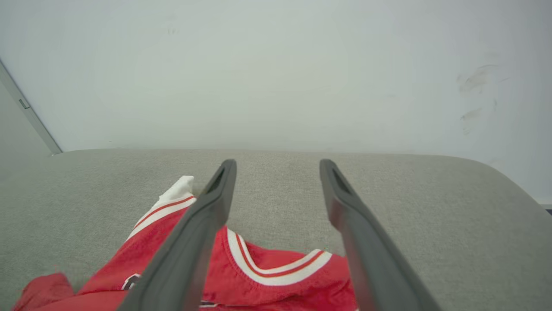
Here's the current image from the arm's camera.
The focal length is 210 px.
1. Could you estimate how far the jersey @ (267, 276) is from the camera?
Approximately 21.7 cm.
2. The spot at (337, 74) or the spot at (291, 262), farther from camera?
The spot at (337, 74).
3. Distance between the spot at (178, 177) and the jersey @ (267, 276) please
Approximately 26.1 cm.
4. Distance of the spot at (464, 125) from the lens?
Approximately 52.5 cm.
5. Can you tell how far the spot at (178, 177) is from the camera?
Approximately 39.4 cm.
